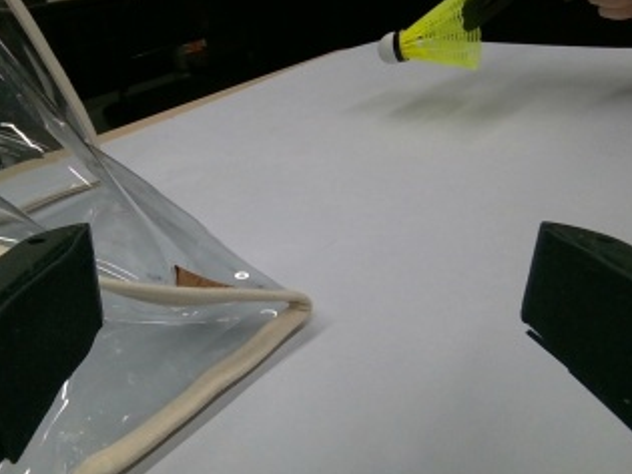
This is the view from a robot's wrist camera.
Q1. What's the additional depth of the shuttlecock at pixel (438,35) compared with the spot at (546,173) in centimetres? Answer in JSON.
A1. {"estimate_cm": 7.6}

Q2. For this image, determine the depth of the spot at (332,143). Measure in centimetres. Answer in JSON.
A2. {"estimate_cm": 37.1}

Q3. The spot at (468,448) or the spot at (332,125): which one is nearer the camera? Answer in JSON.
A3. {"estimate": "spot at (468,448)"}

Q4. I'm trying to figure out if the spot at (23,284) or the spot at (165,330) is closer to the camera. Which? Answer in JSON.
A4. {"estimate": "spot at (23,284)"}

Q5. Where along the depth axis is the spot at (356,205), counting from the camera in centimetres? Answer in JSON.
A5. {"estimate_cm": 28.3}

